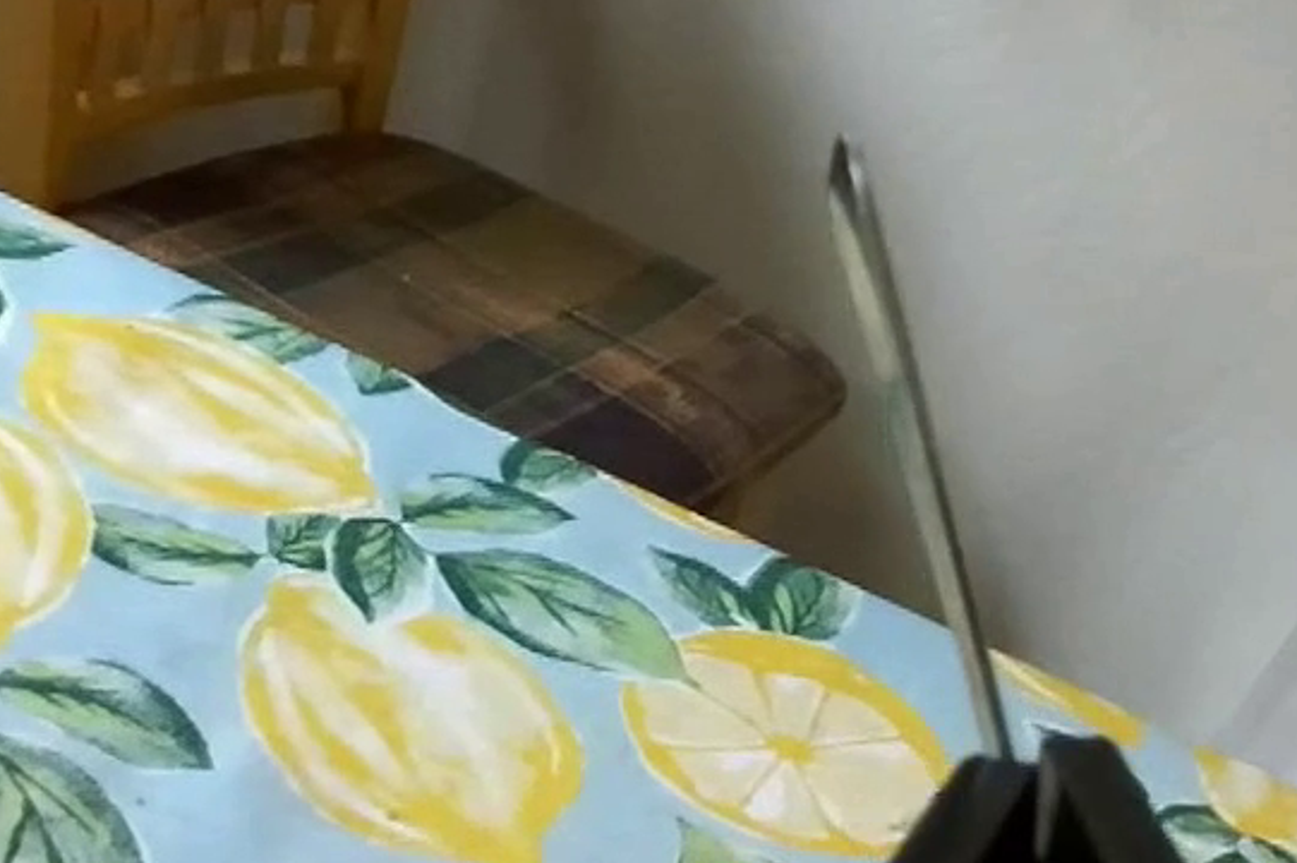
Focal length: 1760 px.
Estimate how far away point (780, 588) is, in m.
0.443
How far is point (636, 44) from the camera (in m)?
1.376
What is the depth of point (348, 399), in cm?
44.4
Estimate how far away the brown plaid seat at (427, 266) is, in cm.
120.2
